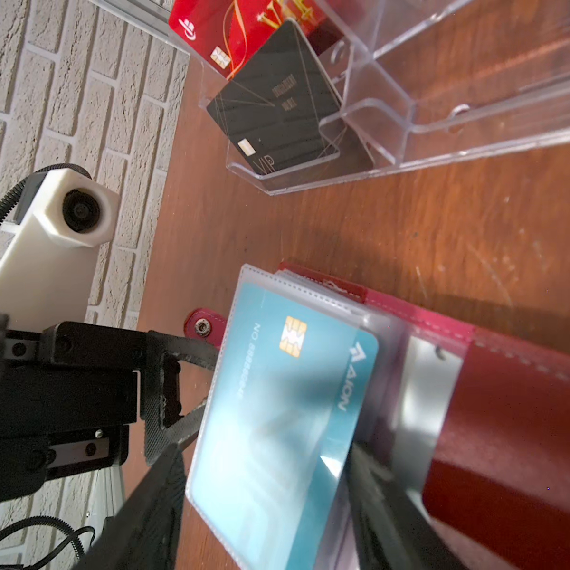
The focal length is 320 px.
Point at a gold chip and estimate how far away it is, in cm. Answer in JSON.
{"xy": [293, 338], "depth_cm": 10.4}
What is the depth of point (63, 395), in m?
0.15
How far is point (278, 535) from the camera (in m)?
0.10
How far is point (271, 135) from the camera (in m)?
0.15
